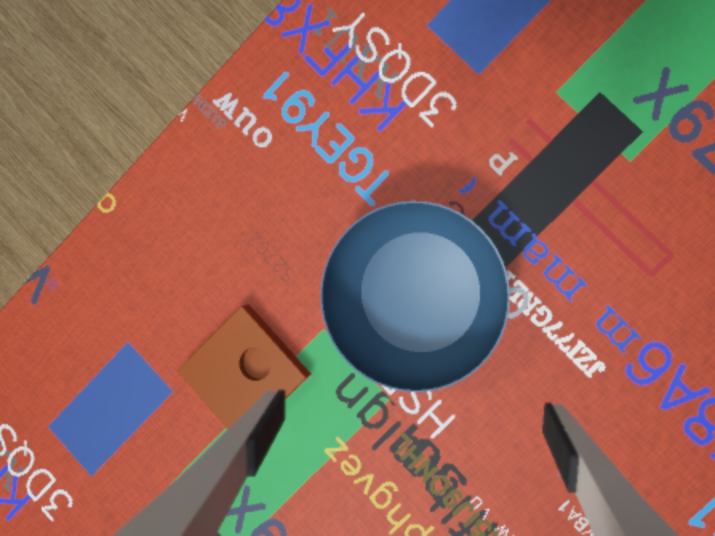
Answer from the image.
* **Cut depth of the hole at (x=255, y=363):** 0.3 inches
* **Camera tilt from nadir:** 13°
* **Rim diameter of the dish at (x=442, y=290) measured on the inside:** 4.4 inches
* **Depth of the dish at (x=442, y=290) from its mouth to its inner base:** 1.4 inches
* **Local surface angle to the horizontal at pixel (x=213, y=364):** 0°
